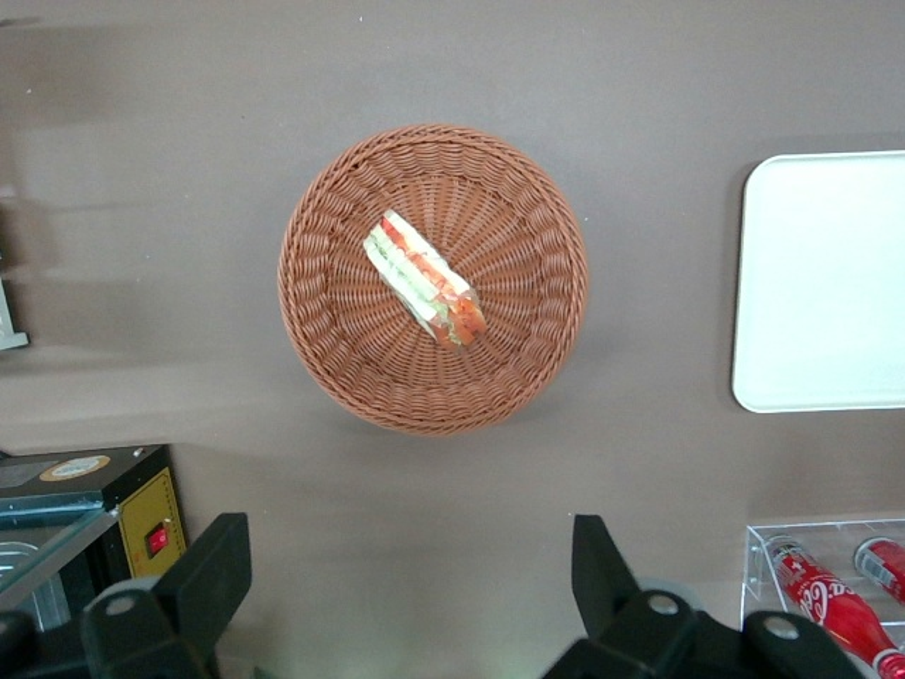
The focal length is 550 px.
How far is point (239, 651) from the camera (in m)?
0.660
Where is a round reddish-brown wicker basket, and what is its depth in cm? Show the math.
Position in the image: (327, 341)
Edge pixels: (324, 170), (542, 388)
Span in the image = sqrt((542 - 324)^2 + (388 - 170)^2) = 308 px
True span: about 29.1 cm
Depth = focal length * true span / span in the image = 550 * 29.1 / 308 = 52.0 cm
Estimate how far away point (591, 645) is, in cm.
8.7
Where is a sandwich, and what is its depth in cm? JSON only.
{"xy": [422, 277], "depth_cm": 46.2}
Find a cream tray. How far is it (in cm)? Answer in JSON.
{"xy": [827, 283], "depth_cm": 56.8}
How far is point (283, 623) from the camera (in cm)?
65.2
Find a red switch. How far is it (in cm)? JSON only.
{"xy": [159, 539], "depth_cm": 56.5}
